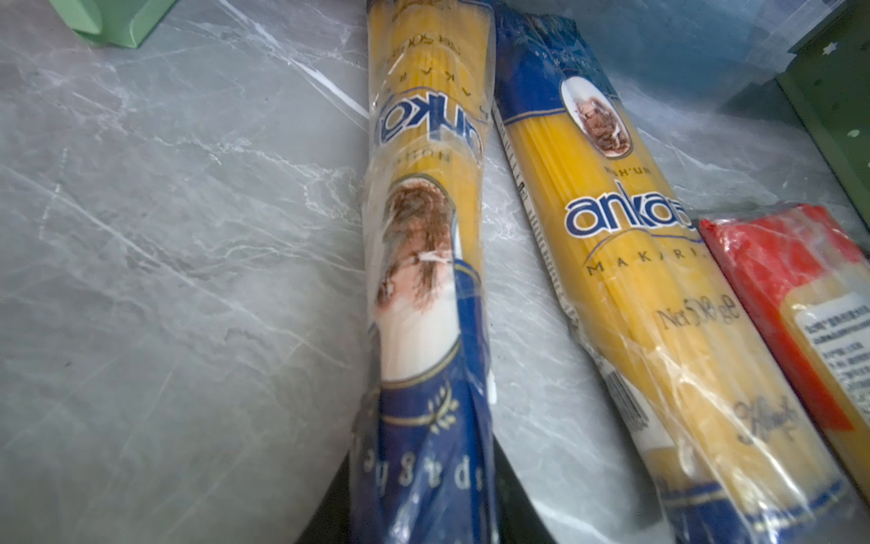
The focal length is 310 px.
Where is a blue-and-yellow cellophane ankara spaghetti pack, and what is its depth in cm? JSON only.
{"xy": [747, 477], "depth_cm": 9.3}
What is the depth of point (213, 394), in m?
0.104
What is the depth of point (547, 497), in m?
0.111
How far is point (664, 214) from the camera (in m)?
0.137
